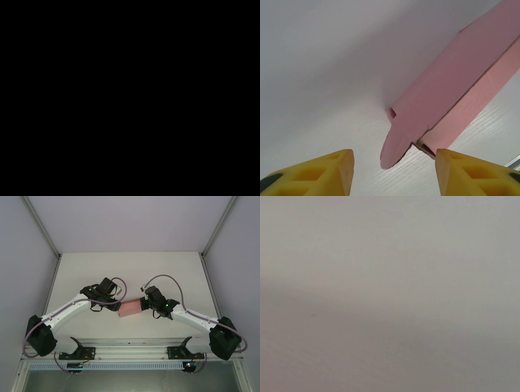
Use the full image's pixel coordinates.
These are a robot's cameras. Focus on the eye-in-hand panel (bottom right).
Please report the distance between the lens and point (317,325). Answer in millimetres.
231

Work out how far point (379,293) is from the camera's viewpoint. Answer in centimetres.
23.9

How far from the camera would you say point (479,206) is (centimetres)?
26.3

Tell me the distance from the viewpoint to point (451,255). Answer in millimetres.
248

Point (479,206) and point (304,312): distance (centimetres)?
13.6

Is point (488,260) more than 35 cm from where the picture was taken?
Nope.

